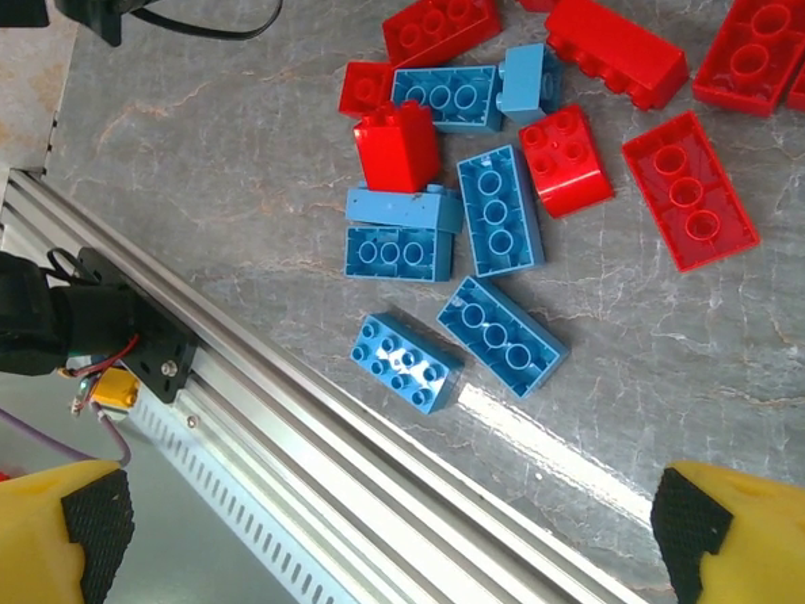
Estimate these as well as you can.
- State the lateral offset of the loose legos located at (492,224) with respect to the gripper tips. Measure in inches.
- Approximately 2.1 inches to the right.
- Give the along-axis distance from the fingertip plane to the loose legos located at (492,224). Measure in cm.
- 19.4 centimeters along the approach axis.
